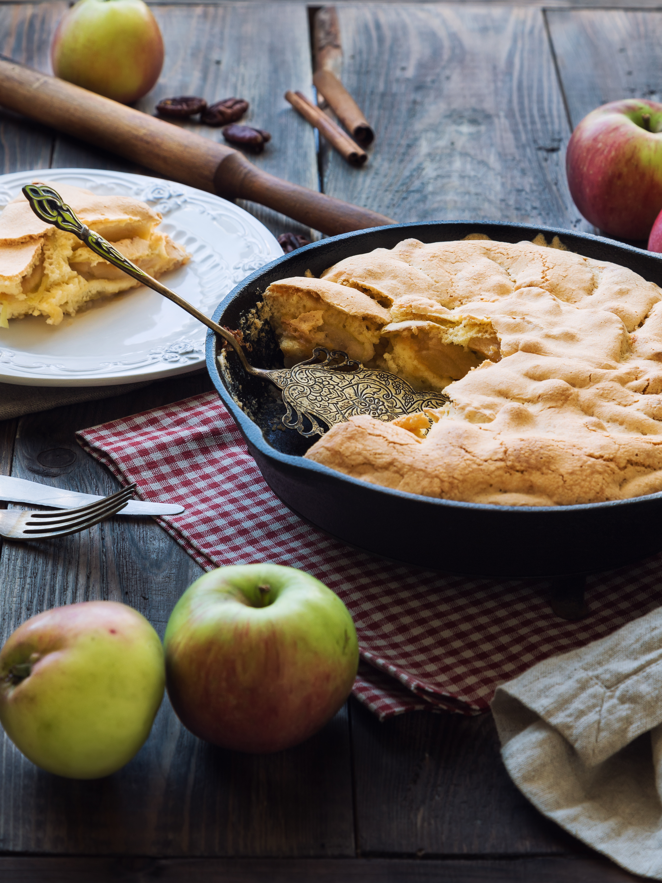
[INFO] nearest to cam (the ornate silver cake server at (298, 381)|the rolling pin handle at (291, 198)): the ornate silver cake server
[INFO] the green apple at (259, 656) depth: 458 millimeters
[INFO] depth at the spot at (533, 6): 1056 millimeters
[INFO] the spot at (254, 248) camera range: 742 millimeters
